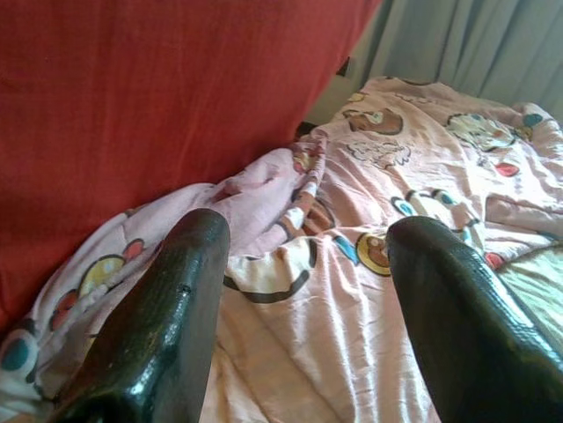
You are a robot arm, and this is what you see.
| pixel (x=387, y=360) range from camera | 38.3 centimeters |
| deeper of pixel (x=359, y=292) and pixel (x=305, y=361) | pixel (x=359, y=292) |
| pixel (x=454, y=253) z-depth | 7.4 centimeters |
| pixel (x=296, y=320) z-depth | 36.1 centimeters |
| 3D distance between pixel (x=359, y=292) and pixel (x=454, y=253) | 35.0 centimeters |
| distant one of pixel (x=127, y=113), pixel (x=142, y=22) | pixel (x=127, y=113) |
| pixel (x=142, y=22) to pixel (x=305, y=361) dist | 33.0 centimeters |
| pixel (x=127, y=113) → pixel (x=296, y=320) length | 25.7 centimeters |
